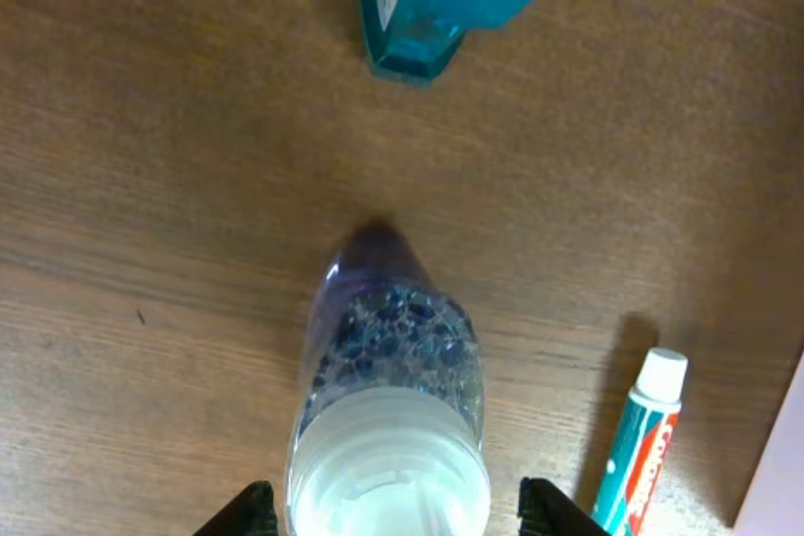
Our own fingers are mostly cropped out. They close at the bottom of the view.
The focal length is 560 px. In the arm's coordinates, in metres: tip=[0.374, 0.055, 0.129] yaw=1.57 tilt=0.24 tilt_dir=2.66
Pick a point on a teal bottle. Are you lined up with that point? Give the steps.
Teal bottle: pixel (400, 44)
Where the gripper would land: (398, 510)
Gap right in the picture ≈ 0.009 m
Gap up in the picture ≈ 0.093 m
Picture right, in the arm's axes = (cos(yaw), sin(yaw)) = (cos(1.57), sin(1.57)) = (0.001, 1.000)
Picture up, in the arm's axes = (-sin(yaw), cos(yaw)) = (-1.000, 0.001)
Move = gap right * picture right + gap up * picture up = 0.009 * (0.001, 1.000) + 0.093 * (-1.000, 0.001) = (-0.093, 0.009) m
New position = tip + move = (0.374, 0.055) + (-0.093, 0.009) = (0.281, 0.064) m
Distance to move = sqrt((-0.093)^2 + 0.009^2) = 0.093 m
Lined up (within 0.02 m)? 0.093 >= 0.02, so no
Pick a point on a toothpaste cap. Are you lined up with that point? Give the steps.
Toothpaste cap: pixel (663, 374)
Where the gripper would land: (398, 510)
Gap right in the picture ≈ 0.125 m
Gap up in the picture ≈ -0.026 m (as if seen from straight overhead; perspective puts the point's pixel above the landing spot)
Picture right, in the arm's axes = (cos(yaw), sin(yaw)) = (cos(1.57), sin(1.57)) = (0.001, 1.000)
Picture up, in the arm's axes = (-sin(yaw), cos(yaw)) = (-1.000, 0.001)
Move = gap right * picture right + gap up * picture up = 0.125 * (0.001, 1.000) + (-0.026) * (-1.000, 0.001) = (0.026, 0.125) m
New position = tip + move = (0.374, 0.055) + (0.026, 0.125) = (0.400, 0.180) m
Distance to move = sqrt(0.026^2 + 0.125^2) = 0.128 m
Lined up (within 0.02 m)? 0.128 >= 0.02, so no
